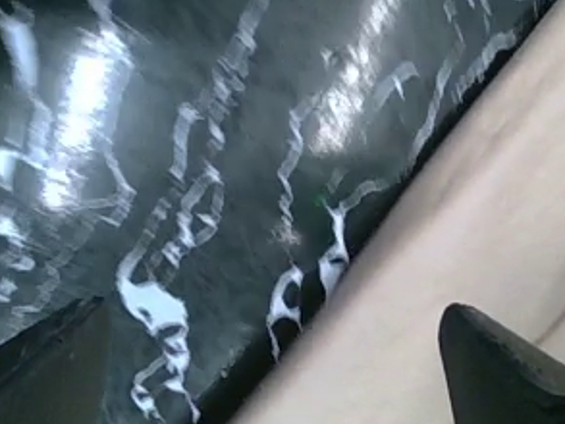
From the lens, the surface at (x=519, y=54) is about 239 mm away.
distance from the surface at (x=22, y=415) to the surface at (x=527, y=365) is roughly 70 mm
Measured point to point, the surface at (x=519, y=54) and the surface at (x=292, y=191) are 85 mm apart.
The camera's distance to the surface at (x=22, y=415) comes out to 98 mm.
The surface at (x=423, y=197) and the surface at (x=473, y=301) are 60 mm apart.
